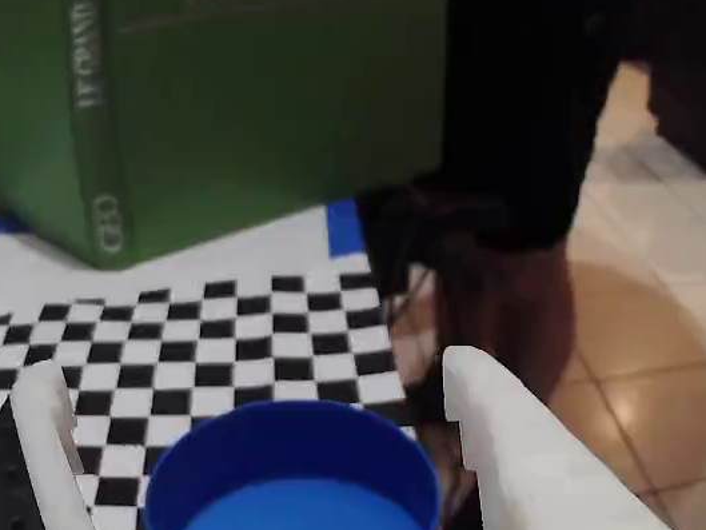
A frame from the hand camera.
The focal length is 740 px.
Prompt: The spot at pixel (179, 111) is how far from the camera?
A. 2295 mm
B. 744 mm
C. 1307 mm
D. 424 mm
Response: D

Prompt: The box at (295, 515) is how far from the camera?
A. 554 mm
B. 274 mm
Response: B

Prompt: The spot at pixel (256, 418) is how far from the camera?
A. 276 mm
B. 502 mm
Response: A

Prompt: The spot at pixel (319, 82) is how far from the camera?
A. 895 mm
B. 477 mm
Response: B

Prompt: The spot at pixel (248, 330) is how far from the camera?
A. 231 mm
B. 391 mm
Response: B

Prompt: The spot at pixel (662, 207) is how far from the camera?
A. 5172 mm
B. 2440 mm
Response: B

